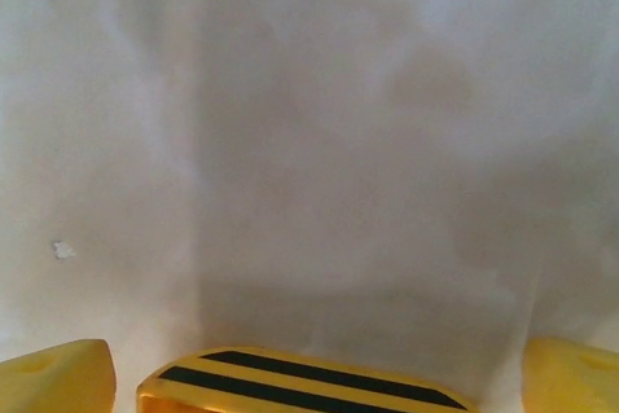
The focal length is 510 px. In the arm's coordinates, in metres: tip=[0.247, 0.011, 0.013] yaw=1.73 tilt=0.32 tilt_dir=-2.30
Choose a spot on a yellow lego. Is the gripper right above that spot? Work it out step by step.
Yellow lego: pixel (224, 412)
Spot straight below the gripper: (315, 364)
Offset right in the image: about -0.012 m
Offset up in the image: about -0.002 m
Image right, in the arm's axes = (cos(yaw), sin(yaw)) = (cos(1.73), sin(1.73)) = (-0.159, 0.987)
Image up, in the arm's axes = (-sin(yaw), cos(yaw)) = (-0.987, -0.159)
Move = offset right * image right + offset up * image up = -0.012 * (-0.159, 0.987) + (-0.002) * (-0.987, -0.159) = (0.004, -0.012) m
New position = tip + move = (0.247, 0.011) + (0.004, -0.012) = (0.251, -0.001) m
Distance to move = sqrt(0.004^2 + (-0.012)^2) = 0.013 m
Lined up (within 0.02 m)? 0.013 < 0.02, so yes
